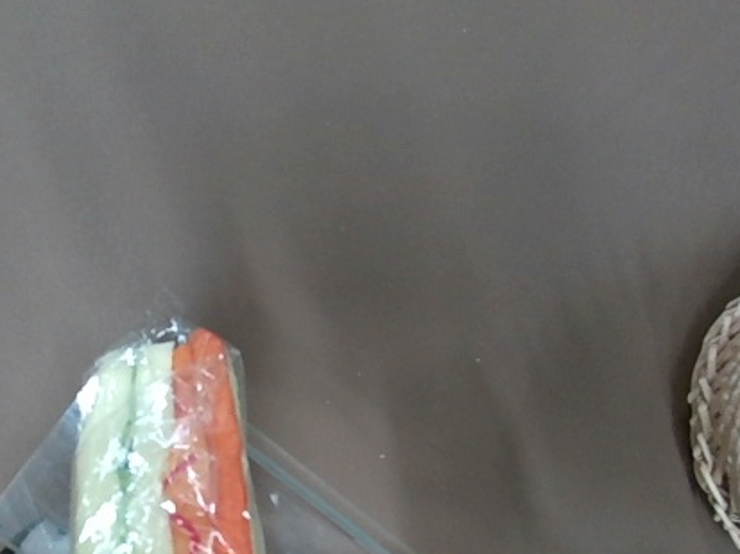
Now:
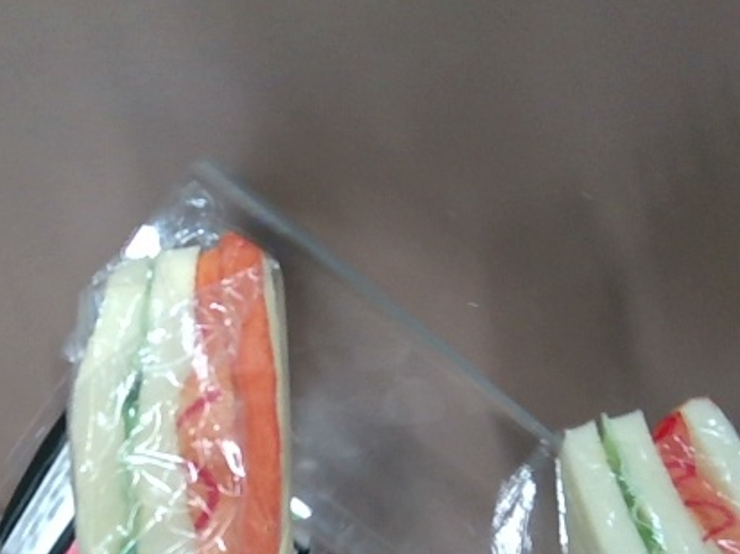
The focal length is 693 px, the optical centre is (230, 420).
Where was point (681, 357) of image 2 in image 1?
[571, 504]
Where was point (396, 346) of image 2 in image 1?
[312, 495]
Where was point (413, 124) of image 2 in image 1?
[320, 295]
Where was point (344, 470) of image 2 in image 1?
out of view
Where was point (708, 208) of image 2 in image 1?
[582, 373]
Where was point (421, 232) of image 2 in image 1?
[332, 390]
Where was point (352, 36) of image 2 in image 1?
[264, 219]
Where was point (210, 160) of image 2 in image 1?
[135, 322]
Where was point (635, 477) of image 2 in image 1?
out of view
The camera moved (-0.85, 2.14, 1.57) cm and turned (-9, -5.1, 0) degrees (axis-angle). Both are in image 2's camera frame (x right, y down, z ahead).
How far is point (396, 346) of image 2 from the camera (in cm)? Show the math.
In image 1: (312, 495)
Lens distortion: small
With the camera's turn undone = (312, 495) rotated by (9, 5.1, 0) degrees = (375, 386)
Disparity in y = 386 - 346 = 40 px
Pixels from centre = 386 - 420 = -34 px
Depth = (focal length · move down - pixels from centre · move ahead) / disparity = (693 · 2.14 - (-34) · 1.57) / 40 = (1483.02 - (-53.38)) / 40 = 1536.4 / 40 = 38.4 cm
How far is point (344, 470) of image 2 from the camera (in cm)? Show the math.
In image 1: out of view, so can't triangulate
Depth ≈ 39.4 cm
